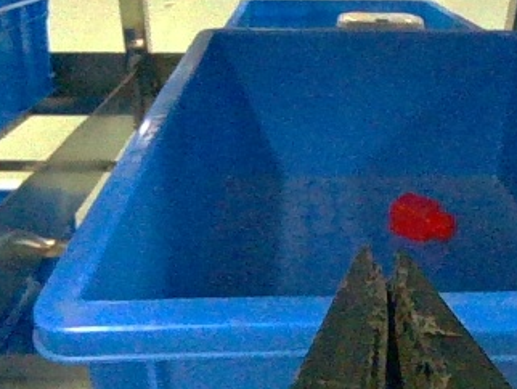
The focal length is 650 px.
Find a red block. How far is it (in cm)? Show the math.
Pixel: (421, 219)
Edges: (387, 217), (455, 217)
Apparent span = 455 - 387 = 68 px
Physical span ≈ 6.4 cm
Depth = focal length · physical span / apparent span = 650 · 6.4 / 68 = 61.2 cm
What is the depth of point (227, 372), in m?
0.243
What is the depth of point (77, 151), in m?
0.771
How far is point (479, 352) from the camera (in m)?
0.078
